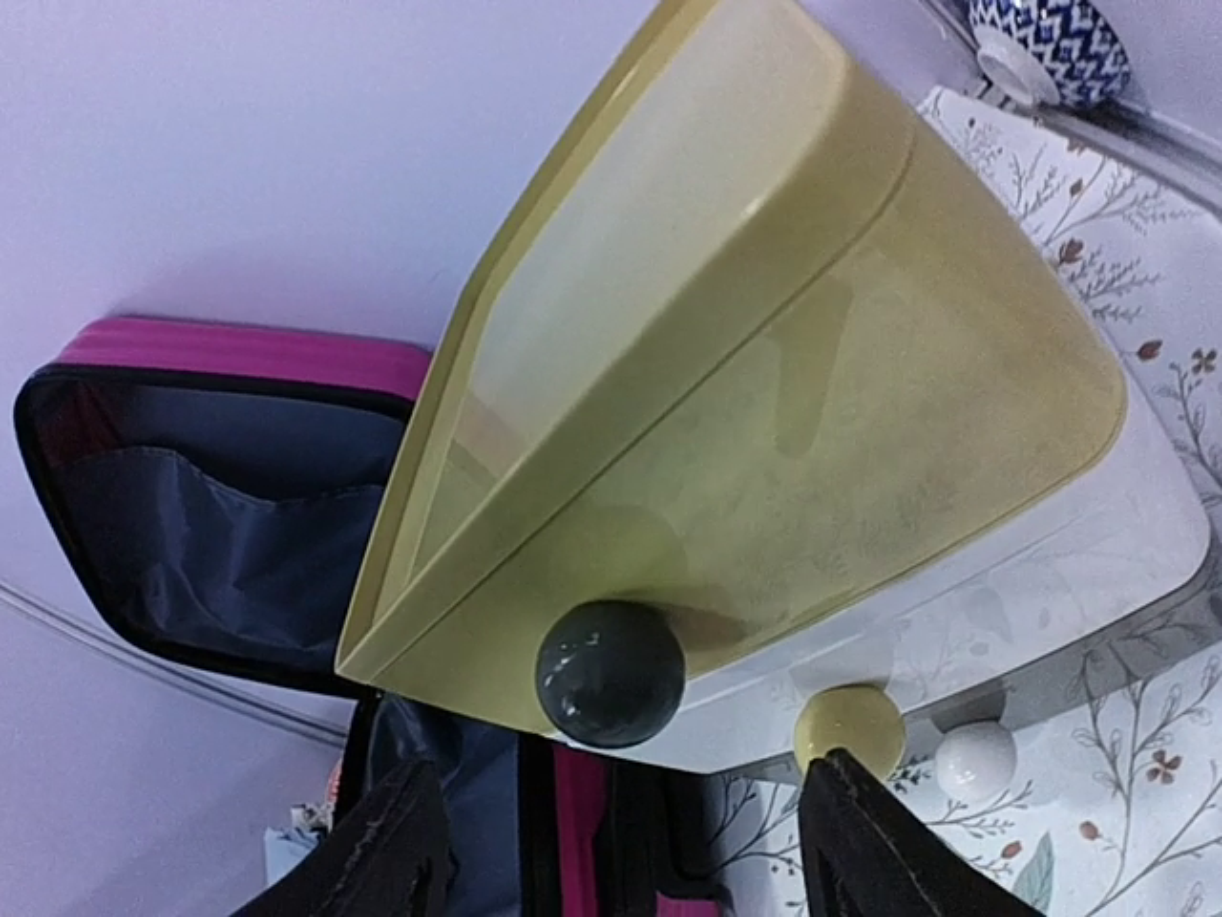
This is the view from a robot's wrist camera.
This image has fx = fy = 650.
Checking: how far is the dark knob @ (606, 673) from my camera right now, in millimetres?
108mm
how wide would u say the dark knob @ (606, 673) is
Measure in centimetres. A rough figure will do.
3cm
